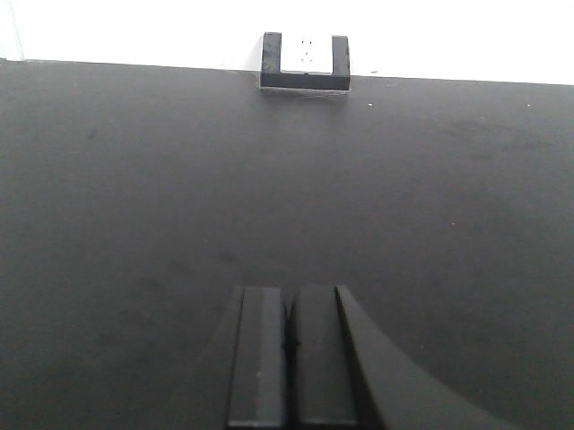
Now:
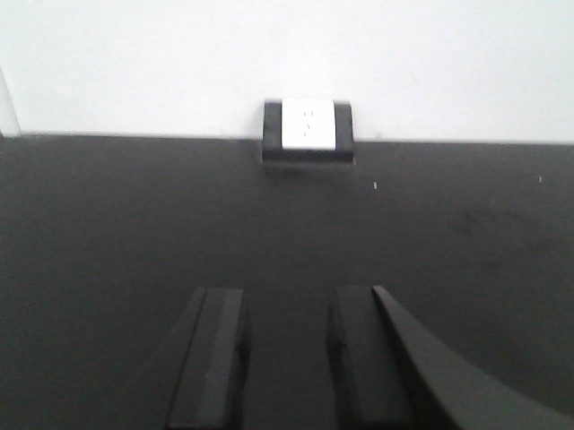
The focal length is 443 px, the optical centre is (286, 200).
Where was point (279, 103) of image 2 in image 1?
[279, 34]
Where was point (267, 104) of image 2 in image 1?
[267, 34]
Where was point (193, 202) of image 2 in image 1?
[193, 111]
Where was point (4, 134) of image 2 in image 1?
[8, 58]
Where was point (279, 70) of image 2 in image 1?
out of view
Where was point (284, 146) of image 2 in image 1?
[283, 73]
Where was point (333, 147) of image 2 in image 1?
[330, 73]
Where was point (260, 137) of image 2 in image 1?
[259, 68]
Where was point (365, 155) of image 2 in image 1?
[360, 86]
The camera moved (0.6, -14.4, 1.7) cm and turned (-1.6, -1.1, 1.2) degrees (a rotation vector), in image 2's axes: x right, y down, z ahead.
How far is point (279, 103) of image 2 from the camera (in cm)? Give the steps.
Match in image 1: (279, 34)
Lens distortion: small
With the camera's turn undone = (279, 34) rotated by (1.6, 1.1, -1.2) degrees = (284, 20)
Disparity in y = 20 - 103 = -83 px
Pixels from centre = 20 - 200 = -180 px
Depth = (focal length × move down - pixels from centre × move ahead) / disparity = (443 × (-14.4) - (-180) × 1.7) / (-83) = (-6379.2 - (-306)) / (-83) = -6073.2 / (-83) = 73.2 cm
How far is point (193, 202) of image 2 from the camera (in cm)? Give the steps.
Match in image 1: (193, 111)
Lens distortion: small
With the camera's turn undone = (193, 111) rotated by (1.6, 1.1, -1.2) degrees = (199, 100)
Disparity in y = 100 - 202 = -102 px
Pixels from centre = 100 - 200 = -100 px
Depth = (focal length × move down - pixels from centre × move ahead) / disparity = (443 × (-14.4) - (-100) × 1.7) / (-102) = (-6379.2 - (-170)) / (-102) = -6209.2 / (-102) = 60.9 cm
